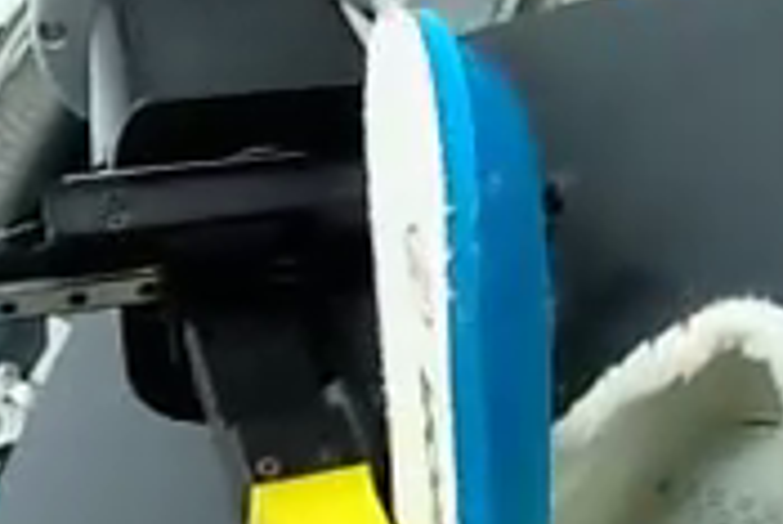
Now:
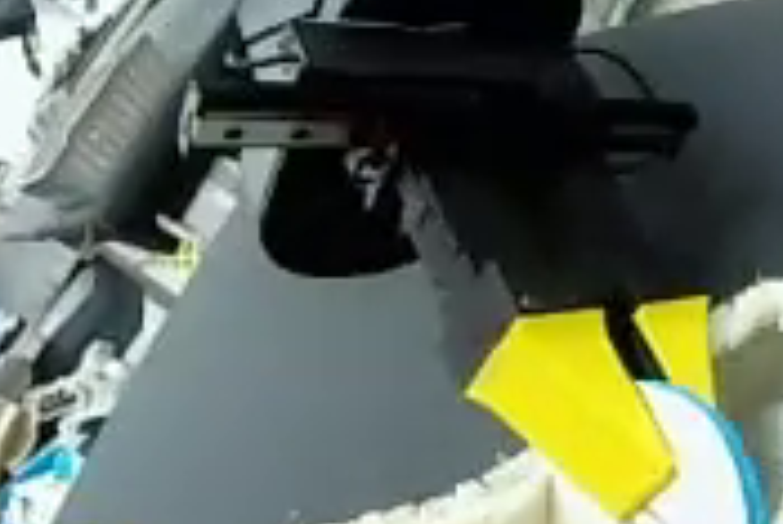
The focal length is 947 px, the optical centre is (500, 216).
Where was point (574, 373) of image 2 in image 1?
moved
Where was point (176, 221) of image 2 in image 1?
hidden
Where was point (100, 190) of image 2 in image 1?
out of view
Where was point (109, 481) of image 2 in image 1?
[22, 523]
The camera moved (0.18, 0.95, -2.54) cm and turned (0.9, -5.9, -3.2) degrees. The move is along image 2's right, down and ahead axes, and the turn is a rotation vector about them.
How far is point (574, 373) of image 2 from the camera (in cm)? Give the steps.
Same point in image 1: it moved, so can't triangulate
Depth by eye ~ 17.2 cm
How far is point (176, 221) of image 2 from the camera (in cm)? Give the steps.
Same point in image 1: hidden, so can't triangulate
Depth by eye ~ 130.7 cm
